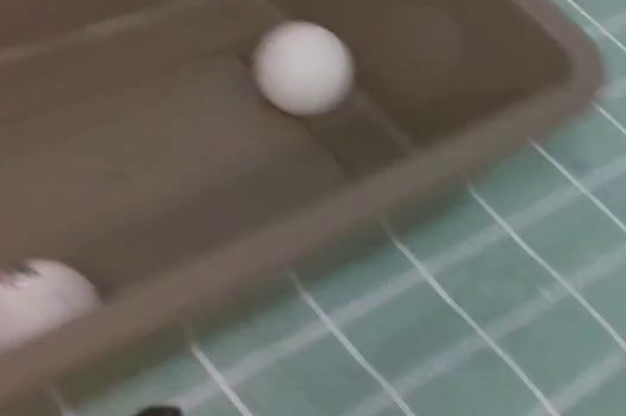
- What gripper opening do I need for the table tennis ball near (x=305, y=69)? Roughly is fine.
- ~43 mm.
